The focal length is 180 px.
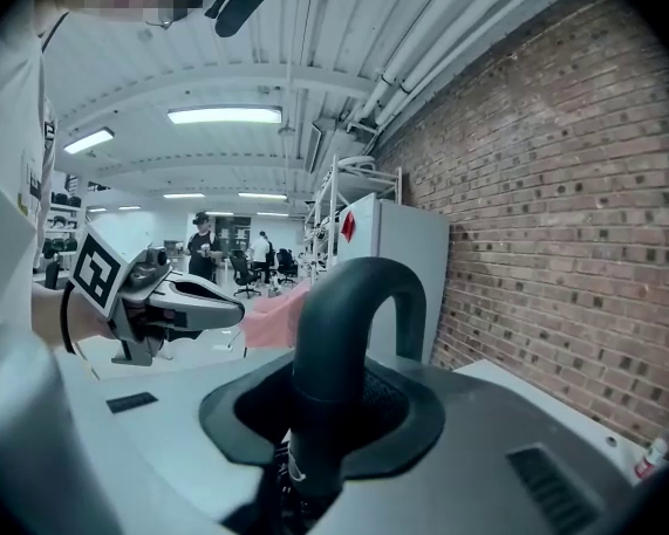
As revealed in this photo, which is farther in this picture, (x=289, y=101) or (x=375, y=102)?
(x=289, y=101)

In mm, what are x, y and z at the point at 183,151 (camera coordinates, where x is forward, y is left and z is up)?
(2248, 2796, 2156)

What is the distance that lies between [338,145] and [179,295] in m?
2.46

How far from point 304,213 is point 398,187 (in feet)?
10.80

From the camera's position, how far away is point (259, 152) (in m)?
2.73

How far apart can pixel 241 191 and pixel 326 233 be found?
3514 mm

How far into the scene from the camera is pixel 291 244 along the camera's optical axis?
472.0 centimetres

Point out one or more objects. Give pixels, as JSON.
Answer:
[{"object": "umbrella", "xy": [341, 349]}]

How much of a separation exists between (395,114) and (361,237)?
1.33 meters

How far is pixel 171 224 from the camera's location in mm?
3749

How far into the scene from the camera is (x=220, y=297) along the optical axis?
18.7cm

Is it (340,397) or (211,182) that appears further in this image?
(211,182)

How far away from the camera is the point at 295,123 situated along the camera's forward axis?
1959mm

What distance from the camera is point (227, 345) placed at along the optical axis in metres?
1.91

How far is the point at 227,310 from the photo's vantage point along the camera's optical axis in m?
0.17

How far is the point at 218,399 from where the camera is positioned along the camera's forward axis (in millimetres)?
47

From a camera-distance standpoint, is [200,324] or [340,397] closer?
[340,397]

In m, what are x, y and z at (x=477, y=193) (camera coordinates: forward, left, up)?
(0.819, -0.827, 0.413)
